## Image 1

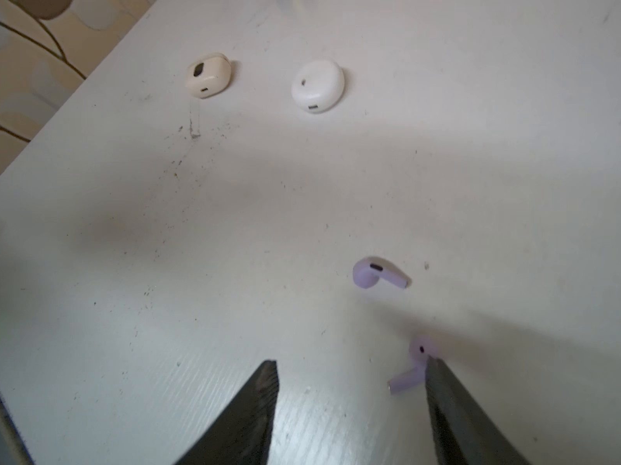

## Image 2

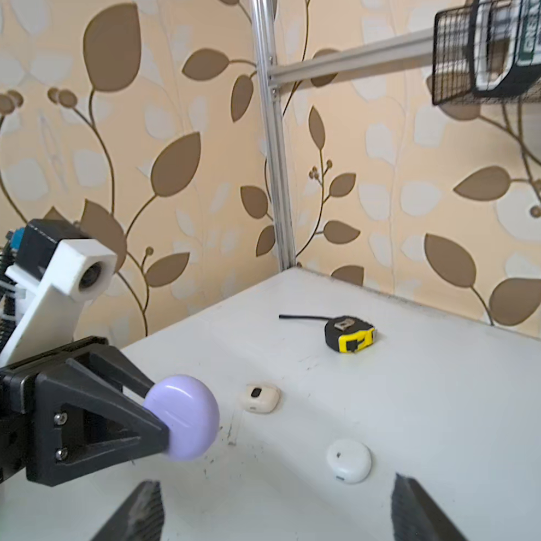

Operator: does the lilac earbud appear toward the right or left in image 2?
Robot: Left.
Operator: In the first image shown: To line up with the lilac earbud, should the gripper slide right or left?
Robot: Right.
